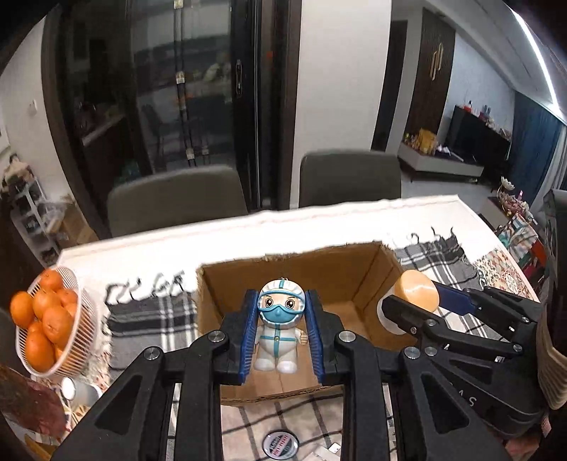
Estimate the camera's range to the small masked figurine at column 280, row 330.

Around 4.1 inches.

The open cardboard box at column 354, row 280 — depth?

Around 12.5 inches.

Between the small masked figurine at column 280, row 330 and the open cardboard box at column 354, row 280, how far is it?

Around 9.5 inches.

